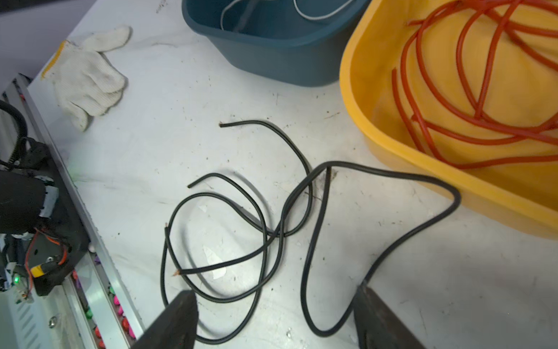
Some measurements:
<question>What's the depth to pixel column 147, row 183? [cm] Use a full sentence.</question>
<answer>In camera coordinates, pixel column 147, row 183 has a depth of 24.8 cm.</answer>
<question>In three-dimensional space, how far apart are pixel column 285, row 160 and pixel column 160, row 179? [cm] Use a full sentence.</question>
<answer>Measured in 3D, the distance from pixel column 285, row 160 to pixel column 160, row 179 is 13.3 cm.</answer>
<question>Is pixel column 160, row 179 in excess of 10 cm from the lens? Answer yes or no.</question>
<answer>Yes.</answer>
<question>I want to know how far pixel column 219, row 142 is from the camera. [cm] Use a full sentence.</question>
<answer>From where the picture was taken, pixel column 219, row 142 is about 23.1 cm away.</answer>
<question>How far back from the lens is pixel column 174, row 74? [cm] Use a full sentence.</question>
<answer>Pixel column 174, row 74 lies at roughly 28.0 cm from the camera.</answer>
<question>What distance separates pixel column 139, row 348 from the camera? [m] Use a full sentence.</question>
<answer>In this image, the depth of pixel column 139, row 348 is roughly 0.066 m.</answer>
